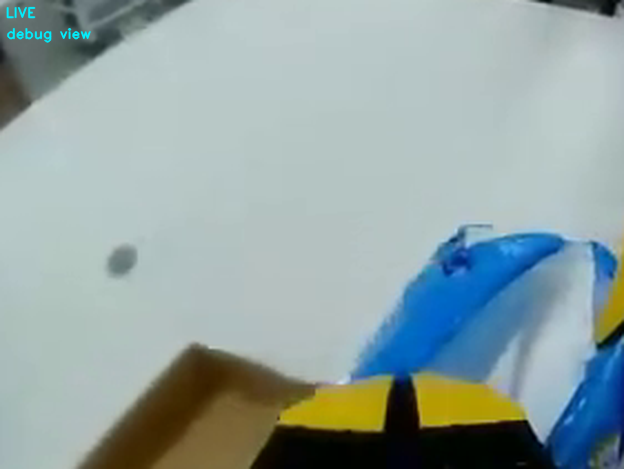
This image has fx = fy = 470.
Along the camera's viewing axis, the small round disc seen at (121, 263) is 45.8 cm out.
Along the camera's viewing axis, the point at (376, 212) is 42.2 cm out.
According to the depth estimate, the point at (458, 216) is 39.6 cm from the camera.
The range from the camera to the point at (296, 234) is 43.0 cm.
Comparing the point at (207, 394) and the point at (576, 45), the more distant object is the point at (576, 45).
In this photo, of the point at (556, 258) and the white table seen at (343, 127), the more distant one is the white table seen at (343, 127).
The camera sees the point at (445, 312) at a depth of 14.6 cm.
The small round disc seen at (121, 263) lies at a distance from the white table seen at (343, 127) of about 28.5 cm.
